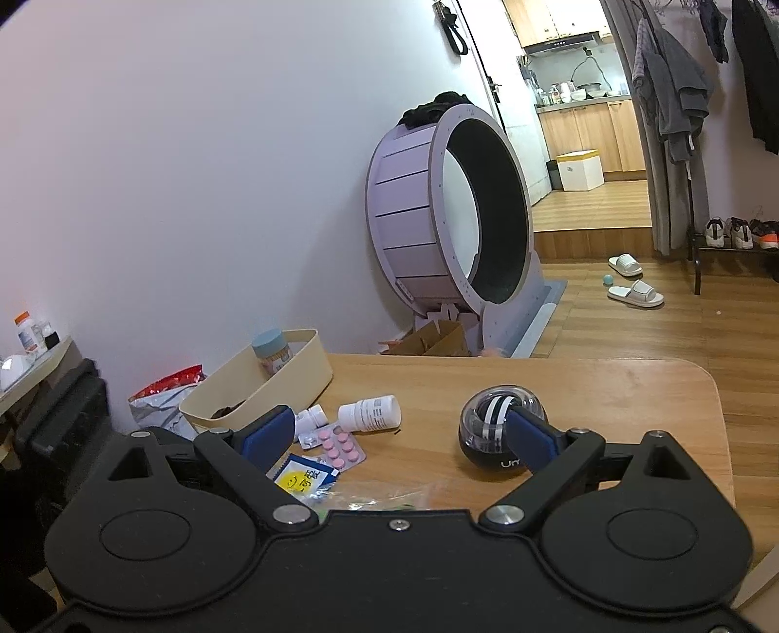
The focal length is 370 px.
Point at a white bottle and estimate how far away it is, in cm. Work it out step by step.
Pixel: (374, 414)
Endpoints: (338, 420), (400, 410)
Span in the image = sqrt((400 - 338)^2 + (420 - 410)^2) = 63 px
Physical span ≈ 6.5 cm
Distance = focal length * physical span / span in the image = 370 * 6.5 / 63 = 38.2 cm
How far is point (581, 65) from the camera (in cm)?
255.7
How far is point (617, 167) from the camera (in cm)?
258.1
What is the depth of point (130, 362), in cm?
74.7
